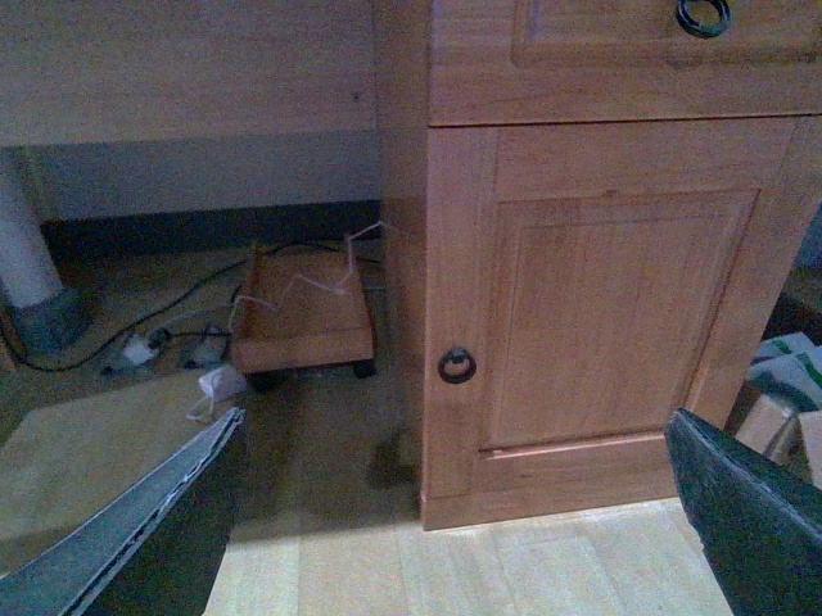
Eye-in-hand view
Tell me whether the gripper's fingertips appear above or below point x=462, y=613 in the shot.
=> The gripper's fingertips appear above point x=462, y=613 in the shot.
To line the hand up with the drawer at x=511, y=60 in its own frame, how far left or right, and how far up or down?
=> You'd move 6.9 cm to the right and 4.2 cm up.
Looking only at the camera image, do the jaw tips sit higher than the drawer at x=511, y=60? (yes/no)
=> No.
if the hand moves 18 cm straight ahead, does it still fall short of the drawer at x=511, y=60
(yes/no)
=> yes
